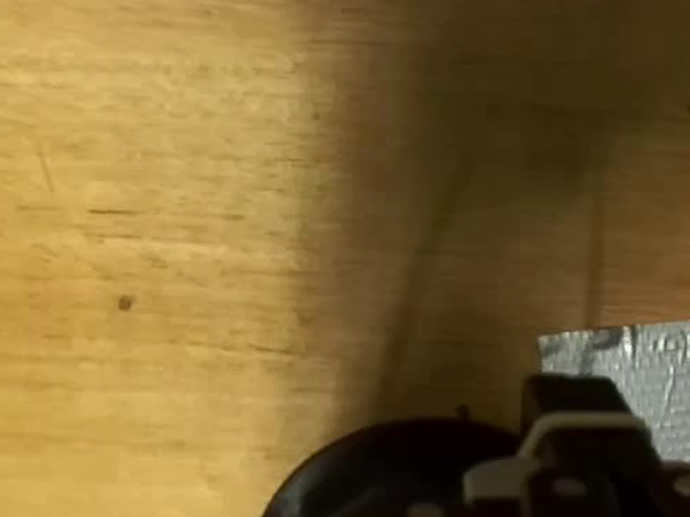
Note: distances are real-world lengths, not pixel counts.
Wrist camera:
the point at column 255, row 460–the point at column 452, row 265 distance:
76 millimetres
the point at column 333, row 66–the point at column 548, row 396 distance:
119 millimetres
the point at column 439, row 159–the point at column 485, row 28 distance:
33 millimetres
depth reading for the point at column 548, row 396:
153 millimetres
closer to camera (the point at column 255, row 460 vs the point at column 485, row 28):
the point at column 485, row 28
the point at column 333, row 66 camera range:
245 millimetres
